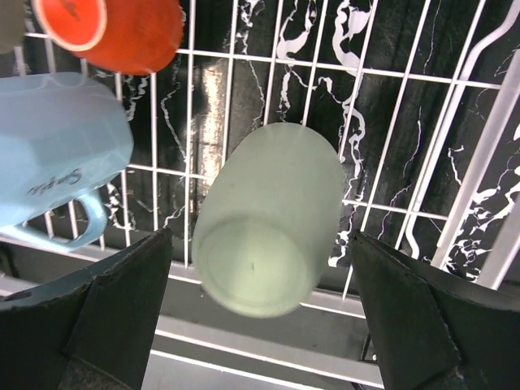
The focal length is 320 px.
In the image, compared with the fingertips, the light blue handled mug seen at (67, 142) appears higher.
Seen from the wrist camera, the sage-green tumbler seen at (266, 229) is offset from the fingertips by 0.3 cm to the right.
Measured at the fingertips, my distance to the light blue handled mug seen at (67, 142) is 12.0 cm.
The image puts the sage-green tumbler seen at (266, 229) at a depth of 11.8 cm.
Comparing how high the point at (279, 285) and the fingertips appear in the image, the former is lower.
